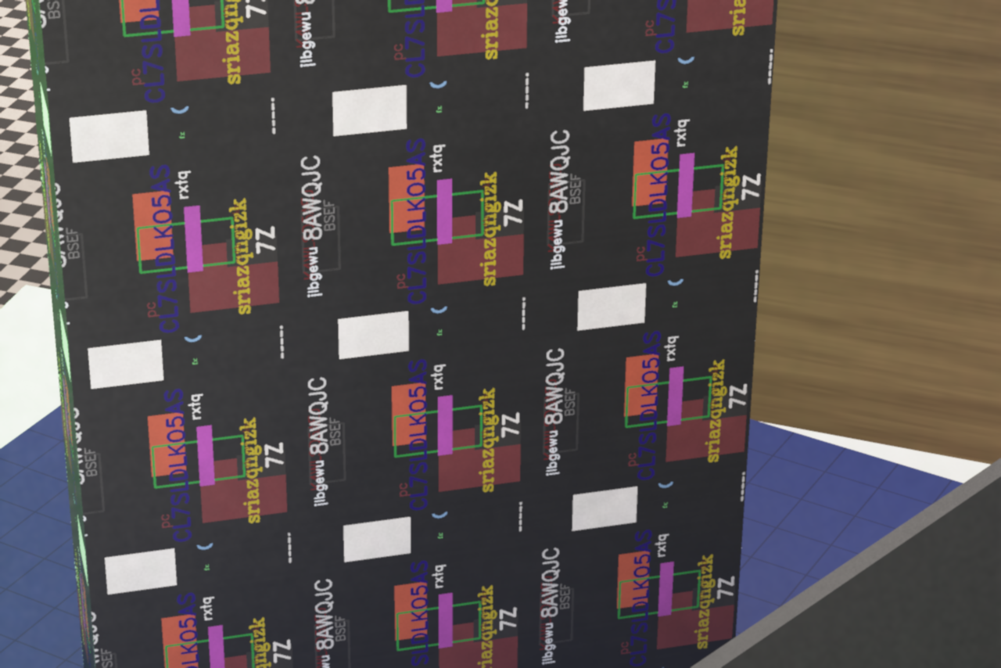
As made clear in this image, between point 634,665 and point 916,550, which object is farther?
point 634,665

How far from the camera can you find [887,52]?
1.221 metres

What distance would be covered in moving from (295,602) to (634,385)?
0.392 ft

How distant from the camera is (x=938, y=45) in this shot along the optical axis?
1211mm

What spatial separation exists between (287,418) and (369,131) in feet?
0.300

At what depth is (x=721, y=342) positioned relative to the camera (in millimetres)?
781

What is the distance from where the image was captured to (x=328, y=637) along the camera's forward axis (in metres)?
0.799

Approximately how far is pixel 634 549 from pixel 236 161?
0.186 meters

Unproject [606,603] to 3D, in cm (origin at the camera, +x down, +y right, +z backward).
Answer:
(8.3, 3.3, -81.9)

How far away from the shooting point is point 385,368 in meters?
0.757

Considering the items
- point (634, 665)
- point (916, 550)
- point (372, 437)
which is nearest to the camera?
point (916, 550)

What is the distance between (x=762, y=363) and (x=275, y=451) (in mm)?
594

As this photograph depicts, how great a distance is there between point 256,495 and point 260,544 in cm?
1.7

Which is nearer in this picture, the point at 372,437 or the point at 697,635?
the point at 372,437

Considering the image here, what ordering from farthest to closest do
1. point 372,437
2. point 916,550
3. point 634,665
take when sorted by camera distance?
1. point 634,665
2. point 372,437
3. point 916,550

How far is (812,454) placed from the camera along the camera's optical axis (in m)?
1.005

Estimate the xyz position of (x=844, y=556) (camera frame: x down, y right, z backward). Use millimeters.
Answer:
(79, 123, -948)

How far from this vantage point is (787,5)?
122.6cm

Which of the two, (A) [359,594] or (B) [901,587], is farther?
(A) [359,594]

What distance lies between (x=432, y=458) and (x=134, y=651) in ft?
0.345

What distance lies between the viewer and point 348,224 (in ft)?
2.399

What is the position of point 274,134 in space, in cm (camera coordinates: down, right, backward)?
(-5.3, -6.0, -71.2)

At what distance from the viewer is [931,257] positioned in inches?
49.76
